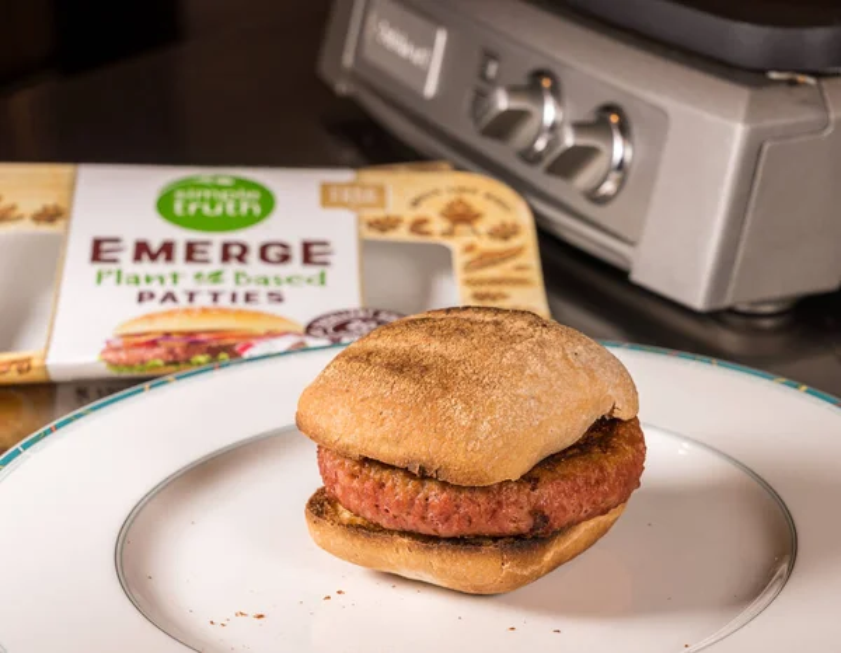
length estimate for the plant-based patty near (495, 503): 0.096 m
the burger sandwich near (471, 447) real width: 0.100 m
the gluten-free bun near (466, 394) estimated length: 0.103 m
